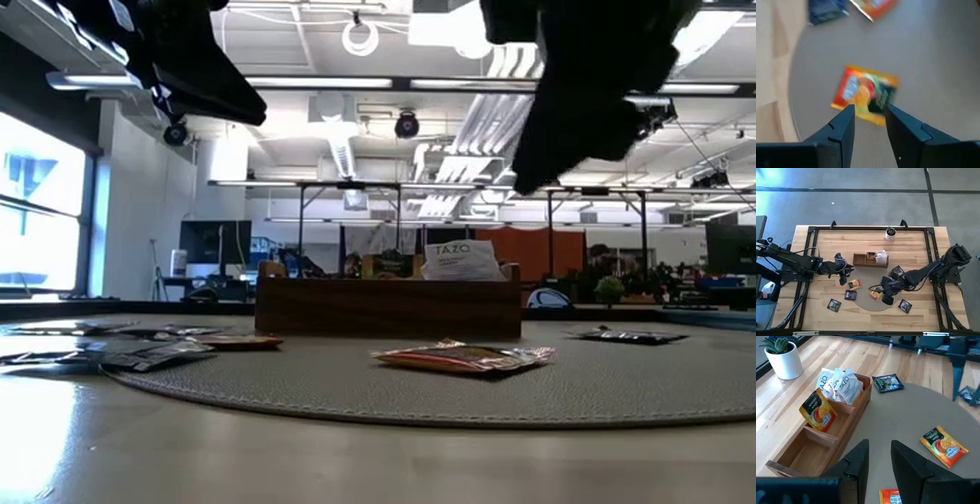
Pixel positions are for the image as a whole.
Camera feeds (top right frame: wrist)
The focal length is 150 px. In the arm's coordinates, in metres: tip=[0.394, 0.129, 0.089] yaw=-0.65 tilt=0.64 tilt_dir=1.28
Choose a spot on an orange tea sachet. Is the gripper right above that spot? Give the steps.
Orange tea sachet: pixel (866, 94)
Where the gripper would land: (884, 114)
Error right in the image ~ -0.021 m
Error up in the image ~ 0.026 m
Image right, in the arm's axes = (cos(yaw), sin(yaw)) = (cos(-0.65), sin(-0.65)) = (0.796, -0.605)
Image up, in the arm's axes = (-sin(yaw), cos(yaw)) = (0.605, 0.796)
Move = error right * image right + error up * image up = -0.021 * (0.796, -0.605) + 0.026 * (0.605, 0.796) = (-0.001, 0.033) m
Target = tip + move = (0.394, 0.129) + (-0.001, 0.033) = (0.393, 0.162) m
Length of the move = sqrt((-0.001)**2 + 0.033**2) = 0.033 m
Lined up (within 0.02 m)? 0.033 >= 0.02, so no
